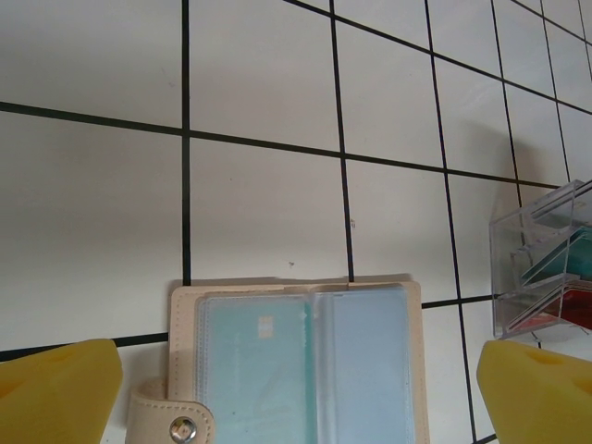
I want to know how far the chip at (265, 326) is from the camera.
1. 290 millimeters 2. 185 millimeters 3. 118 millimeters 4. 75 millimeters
2

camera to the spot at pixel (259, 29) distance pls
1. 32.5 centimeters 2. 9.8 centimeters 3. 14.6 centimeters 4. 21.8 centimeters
4

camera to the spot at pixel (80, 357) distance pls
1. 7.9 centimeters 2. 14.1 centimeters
1

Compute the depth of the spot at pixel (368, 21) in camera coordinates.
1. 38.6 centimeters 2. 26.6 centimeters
2

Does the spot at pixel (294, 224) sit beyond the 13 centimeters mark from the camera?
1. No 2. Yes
2

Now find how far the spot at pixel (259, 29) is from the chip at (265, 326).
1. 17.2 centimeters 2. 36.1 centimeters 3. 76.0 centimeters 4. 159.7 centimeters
1

